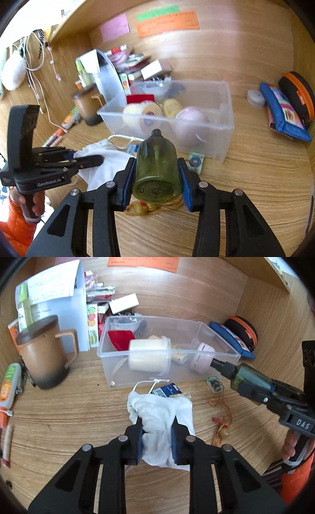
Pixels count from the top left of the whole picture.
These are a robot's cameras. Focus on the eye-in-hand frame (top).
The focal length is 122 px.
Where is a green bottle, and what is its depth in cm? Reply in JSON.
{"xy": [157, 150], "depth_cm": 10.8}
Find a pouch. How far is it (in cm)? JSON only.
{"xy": [106, 158], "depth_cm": 17.8}
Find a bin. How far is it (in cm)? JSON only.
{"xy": [224, 138], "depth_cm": 14.1}
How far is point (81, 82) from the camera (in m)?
0.364
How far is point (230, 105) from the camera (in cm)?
15.5
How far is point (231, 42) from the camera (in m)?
0.221
